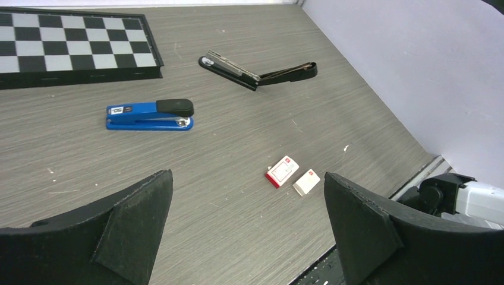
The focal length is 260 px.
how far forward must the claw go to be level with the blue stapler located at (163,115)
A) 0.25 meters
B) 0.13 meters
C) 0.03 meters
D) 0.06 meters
A) 0.25 meters

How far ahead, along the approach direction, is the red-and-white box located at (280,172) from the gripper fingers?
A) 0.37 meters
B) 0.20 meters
B) 0.20 meters

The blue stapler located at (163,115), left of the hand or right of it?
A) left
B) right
A) left

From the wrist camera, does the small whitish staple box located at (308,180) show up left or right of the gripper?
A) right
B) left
A) right

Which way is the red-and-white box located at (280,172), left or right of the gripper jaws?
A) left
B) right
B) right

